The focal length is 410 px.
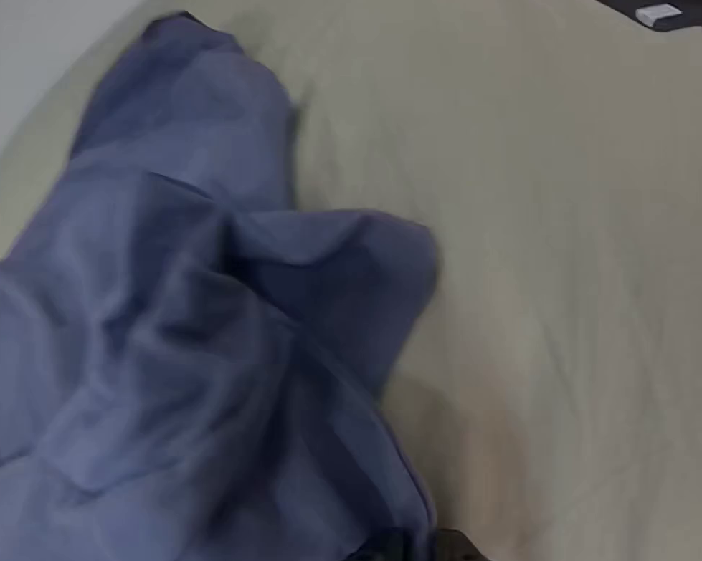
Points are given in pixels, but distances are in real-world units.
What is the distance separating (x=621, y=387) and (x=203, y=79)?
260 millimetres

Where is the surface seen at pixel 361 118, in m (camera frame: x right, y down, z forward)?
(0.003, -0.074, 0.179)

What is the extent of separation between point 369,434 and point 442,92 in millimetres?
145

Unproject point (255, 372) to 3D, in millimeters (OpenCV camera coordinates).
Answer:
(-33, 30, 134)

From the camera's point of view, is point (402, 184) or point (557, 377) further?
point (402, 184)

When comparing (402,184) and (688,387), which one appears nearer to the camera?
(688,387)

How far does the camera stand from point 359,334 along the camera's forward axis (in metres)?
0.136

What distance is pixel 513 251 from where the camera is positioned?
12.5 centimetres

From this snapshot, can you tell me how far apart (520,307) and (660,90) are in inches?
4.91

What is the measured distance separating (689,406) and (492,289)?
71 millimetres

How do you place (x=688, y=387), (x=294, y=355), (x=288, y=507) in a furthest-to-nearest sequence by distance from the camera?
(x=294, y=355) > (x=288, y=507) > (x=688, y=387)

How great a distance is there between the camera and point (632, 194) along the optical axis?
118 millimetres

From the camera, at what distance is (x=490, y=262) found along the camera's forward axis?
0.126 meters

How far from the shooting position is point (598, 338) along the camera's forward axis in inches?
4.07

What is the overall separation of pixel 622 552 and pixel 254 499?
0.118 metres

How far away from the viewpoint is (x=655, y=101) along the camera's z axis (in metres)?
0.131

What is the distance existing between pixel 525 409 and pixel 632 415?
32 millimetres

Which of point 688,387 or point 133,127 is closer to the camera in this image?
point 688,387

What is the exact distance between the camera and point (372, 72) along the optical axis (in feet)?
0.634

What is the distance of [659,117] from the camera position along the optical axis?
12.7cm

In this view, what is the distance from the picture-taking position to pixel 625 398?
0.093 metres

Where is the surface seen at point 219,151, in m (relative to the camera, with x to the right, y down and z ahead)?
(-0.066, -0.066, 0.196)

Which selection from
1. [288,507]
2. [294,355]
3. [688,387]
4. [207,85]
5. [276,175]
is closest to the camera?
[688,387]
